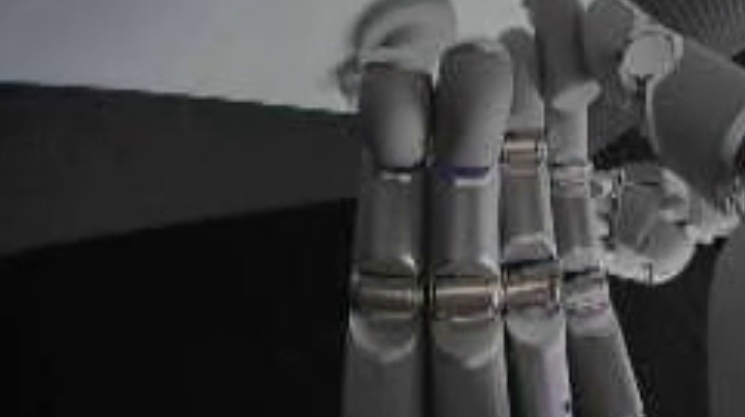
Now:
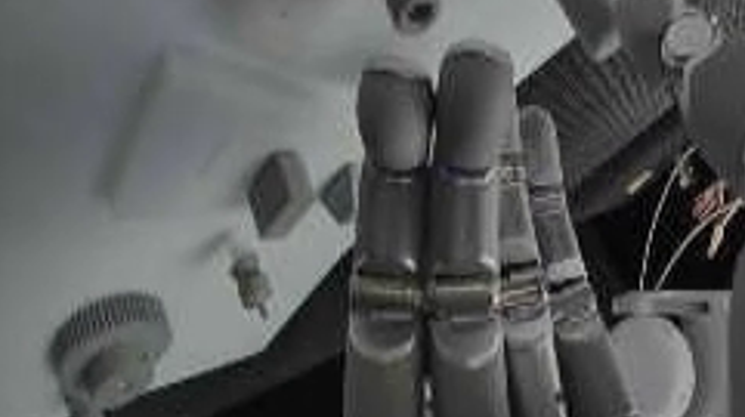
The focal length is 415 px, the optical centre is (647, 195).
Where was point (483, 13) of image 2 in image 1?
out of view
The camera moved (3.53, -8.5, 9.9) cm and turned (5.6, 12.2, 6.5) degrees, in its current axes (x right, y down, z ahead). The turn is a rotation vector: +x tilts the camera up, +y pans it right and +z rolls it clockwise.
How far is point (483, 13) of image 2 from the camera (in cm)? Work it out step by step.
In image 1: out of view, so can't triangulate
Estimated depth ≈ 15.1 cm
